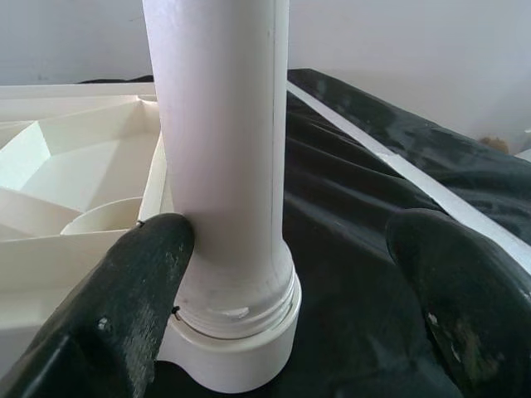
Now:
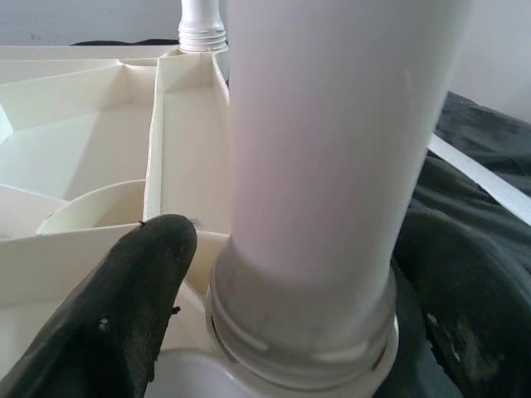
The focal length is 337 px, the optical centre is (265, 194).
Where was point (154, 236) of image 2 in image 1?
on the gripper
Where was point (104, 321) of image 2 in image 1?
on the gripper
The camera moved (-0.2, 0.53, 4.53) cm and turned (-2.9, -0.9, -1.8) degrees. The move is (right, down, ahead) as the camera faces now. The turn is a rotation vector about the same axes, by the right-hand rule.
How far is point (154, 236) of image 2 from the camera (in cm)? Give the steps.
Match in image 1: it moves with the camera, so can't triangulate
Depth ≈ 7.7 cm
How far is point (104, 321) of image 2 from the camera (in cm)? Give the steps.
Match in image 1: it moves with the camera, so can't triangulate
Depth ≈ 5.8 cm
